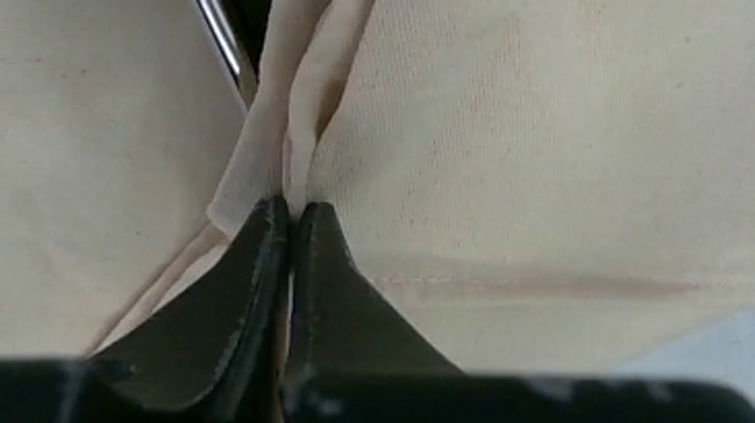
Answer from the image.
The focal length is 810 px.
> How far off is the cloth seen at column 630, row 52 from the hand's fingertips?
7.4 centimeters
